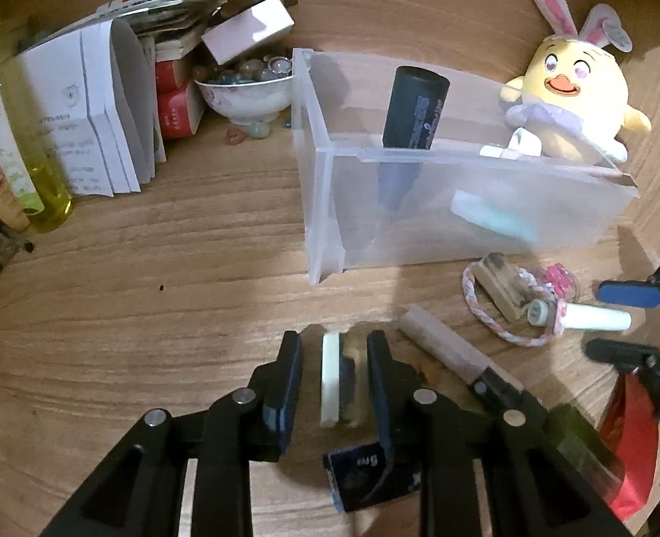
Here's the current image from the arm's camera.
Depth reading at the small white-and-dark slab? Roughly is fine.
=> 11 cm
How far is the spot at (x=449, y=185) located from the spot at (x=380, y=224)? Roughly is fine.
=> 3 cm
If I'm looking through this camera, how far away is the spot at (x=497, y=144)? Roughly is fine.
=> 28 cm
